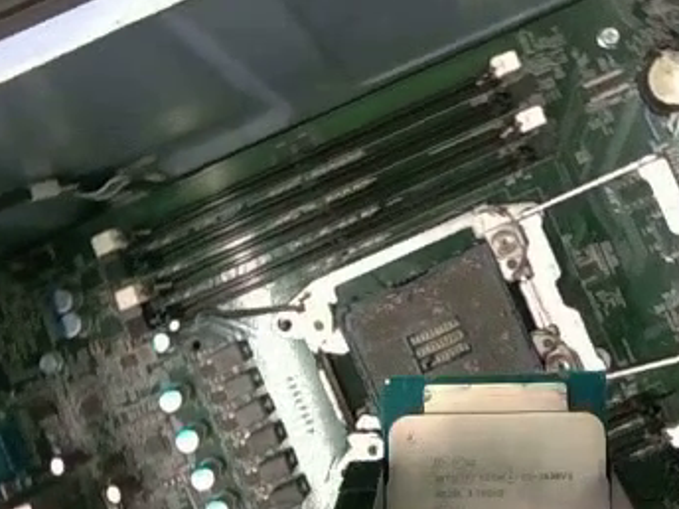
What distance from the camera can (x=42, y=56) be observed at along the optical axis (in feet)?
0.452

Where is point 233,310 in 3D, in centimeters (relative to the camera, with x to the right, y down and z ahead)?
(-3.6, 1.9, 28.6)

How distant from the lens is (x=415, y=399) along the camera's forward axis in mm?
158

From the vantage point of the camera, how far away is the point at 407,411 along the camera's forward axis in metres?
0.158

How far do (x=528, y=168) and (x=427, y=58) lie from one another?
5.2 cm

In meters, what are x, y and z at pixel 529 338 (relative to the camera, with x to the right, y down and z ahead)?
(0.065, 0.029, 0.265)

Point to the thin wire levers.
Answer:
(567, 196)

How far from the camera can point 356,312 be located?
10.84 inches

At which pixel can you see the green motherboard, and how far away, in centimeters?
(220, 405), 28.7 centimeters

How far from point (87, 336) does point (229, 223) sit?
6.5cm

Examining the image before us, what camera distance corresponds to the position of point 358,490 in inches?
5.84

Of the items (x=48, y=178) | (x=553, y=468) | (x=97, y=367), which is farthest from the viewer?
(x=97, y=367)

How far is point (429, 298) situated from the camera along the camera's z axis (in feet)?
0.888

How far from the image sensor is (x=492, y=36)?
0.882 feet

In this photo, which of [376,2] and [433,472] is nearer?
[433,472]

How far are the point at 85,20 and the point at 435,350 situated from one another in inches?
6.71

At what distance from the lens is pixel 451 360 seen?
0.883ft

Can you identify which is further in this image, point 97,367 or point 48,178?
point 97,367
